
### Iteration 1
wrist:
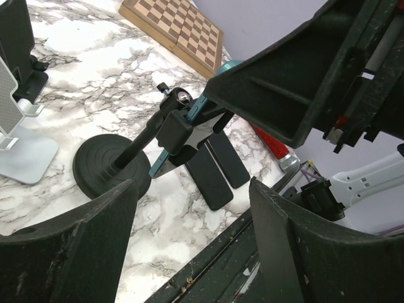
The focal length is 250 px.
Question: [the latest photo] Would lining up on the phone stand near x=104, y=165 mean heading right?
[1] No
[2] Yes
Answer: 1


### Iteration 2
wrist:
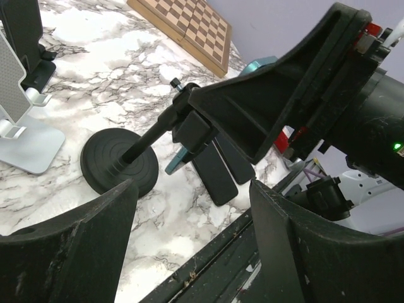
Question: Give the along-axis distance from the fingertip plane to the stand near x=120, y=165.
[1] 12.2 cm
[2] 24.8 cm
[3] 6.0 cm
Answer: 1

